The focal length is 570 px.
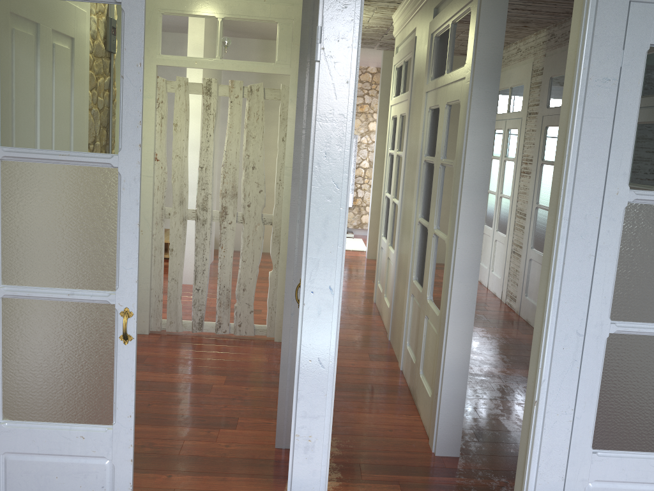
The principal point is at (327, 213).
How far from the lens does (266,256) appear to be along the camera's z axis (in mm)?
8018

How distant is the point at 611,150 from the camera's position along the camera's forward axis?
176cm

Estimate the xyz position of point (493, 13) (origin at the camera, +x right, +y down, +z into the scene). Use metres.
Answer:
(0.84, -1.01, 2.85)

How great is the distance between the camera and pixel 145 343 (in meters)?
4.49

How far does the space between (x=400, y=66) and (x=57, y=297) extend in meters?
4.39

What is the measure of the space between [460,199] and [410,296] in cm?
135

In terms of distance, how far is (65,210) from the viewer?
175 cm

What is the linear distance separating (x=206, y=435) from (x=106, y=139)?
209cm

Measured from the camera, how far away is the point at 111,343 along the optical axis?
1.81m

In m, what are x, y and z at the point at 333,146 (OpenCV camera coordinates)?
(0.02, -0.20, 1.72)

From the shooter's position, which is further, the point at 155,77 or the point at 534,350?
the point at 155,77

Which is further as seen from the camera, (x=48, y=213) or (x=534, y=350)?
(x=534, y=350)

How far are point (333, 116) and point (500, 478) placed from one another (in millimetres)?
2302

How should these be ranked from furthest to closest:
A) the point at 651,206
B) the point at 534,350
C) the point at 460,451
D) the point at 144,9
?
1. the point at 460,451
2. the point at 534,350
3. the point at 651,206
4. the point at 144,9

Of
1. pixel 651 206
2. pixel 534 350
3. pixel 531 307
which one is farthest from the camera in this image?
pixel 531 307

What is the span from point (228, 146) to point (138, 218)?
287 centimetres

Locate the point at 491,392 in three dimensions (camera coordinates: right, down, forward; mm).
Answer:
(1175, 1273, 4039)

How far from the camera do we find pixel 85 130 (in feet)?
5.63

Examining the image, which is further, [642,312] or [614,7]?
[642,312]

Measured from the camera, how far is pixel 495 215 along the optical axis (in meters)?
6.94

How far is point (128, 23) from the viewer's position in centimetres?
166

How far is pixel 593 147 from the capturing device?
1.74 m

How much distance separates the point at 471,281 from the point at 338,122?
164 cm
